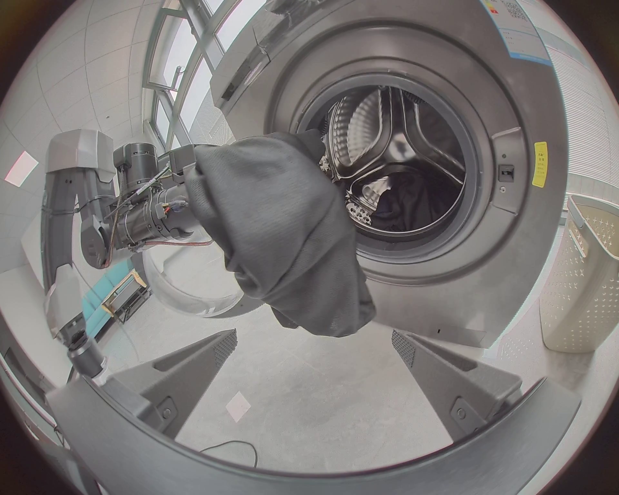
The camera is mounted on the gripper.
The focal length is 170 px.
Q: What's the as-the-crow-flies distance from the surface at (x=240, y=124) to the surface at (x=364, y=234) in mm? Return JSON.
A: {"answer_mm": 398}
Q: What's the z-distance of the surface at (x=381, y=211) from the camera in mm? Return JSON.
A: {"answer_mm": 432}
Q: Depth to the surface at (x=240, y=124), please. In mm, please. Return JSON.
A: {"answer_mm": 318}
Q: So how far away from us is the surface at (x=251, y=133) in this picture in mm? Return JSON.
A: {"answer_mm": 323}
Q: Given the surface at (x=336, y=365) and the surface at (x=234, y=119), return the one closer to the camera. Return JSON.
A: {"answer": "surface at (x=234, y=119)"}
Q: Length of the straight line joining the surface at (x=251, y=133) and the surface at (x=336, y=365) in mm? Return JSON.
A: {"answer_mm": 684}
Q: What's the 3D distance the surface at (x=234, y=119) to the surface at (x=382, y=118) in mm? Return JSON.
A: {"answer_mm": 392}
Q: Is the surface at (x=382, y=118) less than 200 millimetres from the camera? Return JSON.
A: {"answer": false}
